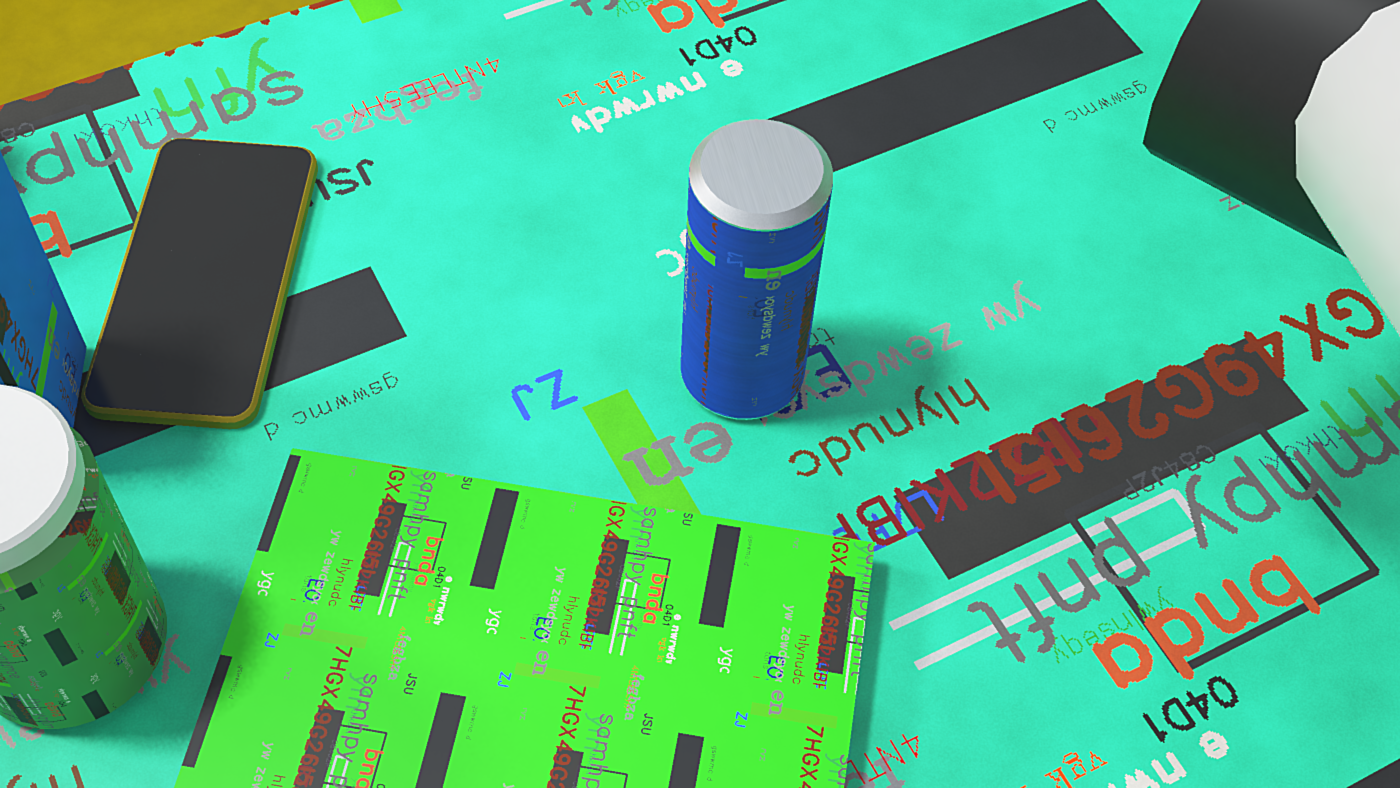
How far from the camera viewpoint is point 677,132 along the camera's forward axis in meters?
0.833

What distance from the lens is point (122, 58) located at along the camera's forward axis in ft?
6.468

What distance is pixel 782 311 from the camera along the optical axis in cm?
68.1

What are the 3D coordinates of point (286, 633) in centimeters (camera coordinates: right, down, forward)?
(-15.5, 9.0, 66.5)

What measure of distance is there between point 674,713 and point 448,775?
0.085 meters

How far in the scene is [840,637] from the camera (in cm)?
67.2

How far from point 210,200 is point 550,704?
0.960ft

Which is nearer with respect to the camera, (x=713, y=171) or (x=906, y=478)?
(x=713, y=171)

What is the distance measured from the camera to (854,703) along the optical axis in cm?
65.7

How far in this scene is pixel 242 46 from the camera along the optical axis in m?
0.854

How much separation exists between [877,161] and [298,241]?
0.267m

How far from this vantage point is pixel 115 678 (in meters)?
0.644

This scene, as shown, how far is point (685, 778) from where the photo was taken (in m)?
0.639

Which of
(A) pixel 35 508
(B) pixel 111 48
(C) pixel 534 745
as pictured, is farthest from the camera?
(B) pixel 111 48

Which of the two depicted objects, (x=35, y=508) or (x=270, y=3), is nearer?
(x=35, y=508)

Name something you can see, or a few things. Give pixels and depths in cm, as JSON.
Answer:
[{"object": "can", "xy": [752, 265], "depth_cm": 65.3}]

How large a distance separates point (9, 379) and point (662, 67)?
344 millimetres

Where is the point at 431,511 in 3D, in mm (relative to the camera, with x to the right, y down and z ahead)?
(-105, 46, 696)
